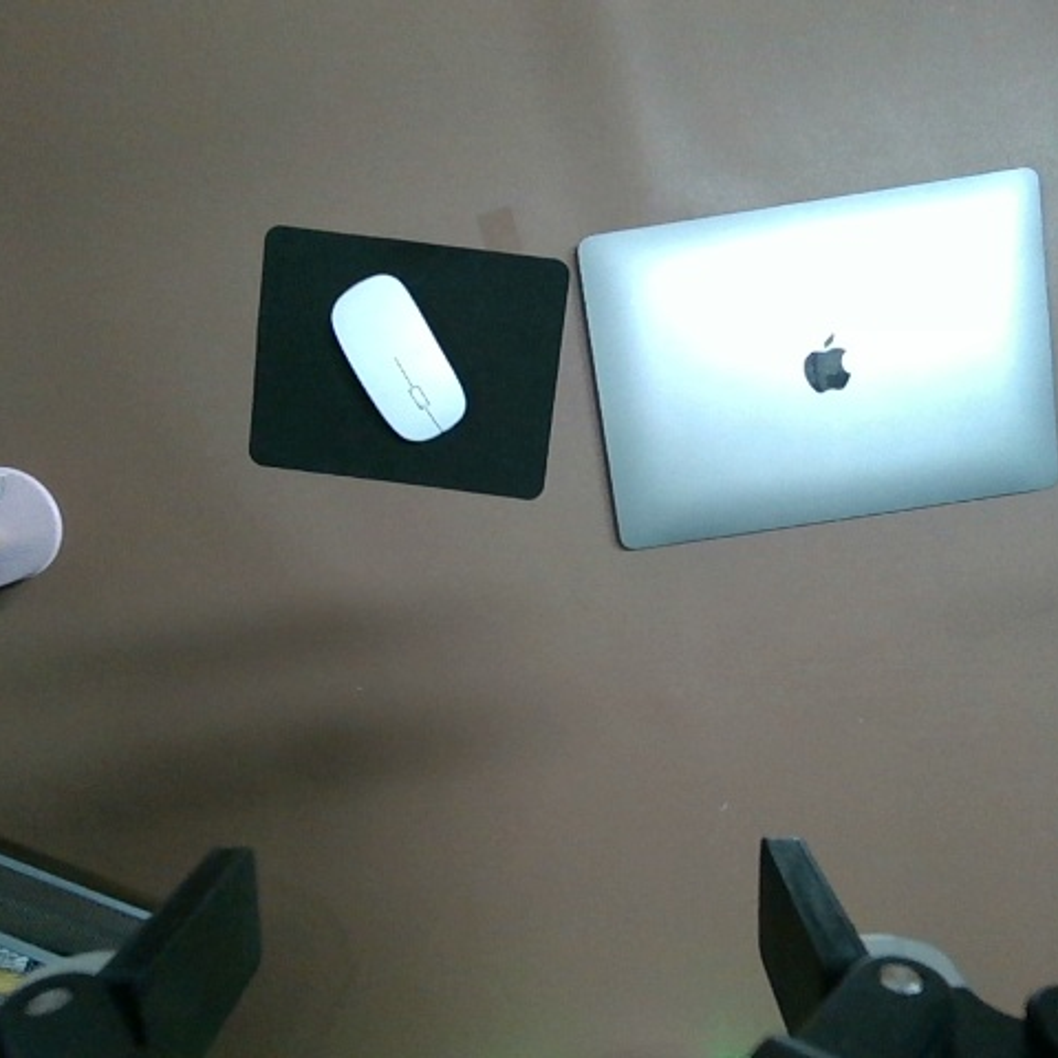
Q1. If I put my fingers on the left side of the white mouse, from the camera's view, are they between the white mouse and the laptop?
A1. no

Q2. Two boxes are each made to snugly fit one item, the white mouse or the laptop. Which box is made for the white mouse, the bigger box or the smaller box?
A2. the smaller box

Q3. If a gripper can open just wide enough to grasp the laptop, can it open wide enough to grasp the white mouse?
A3. yes

Q4. If a laser pointer's dot moved from the white mouse to the laptop on a screen displaying this picture, would it travel left or right?
A4. right

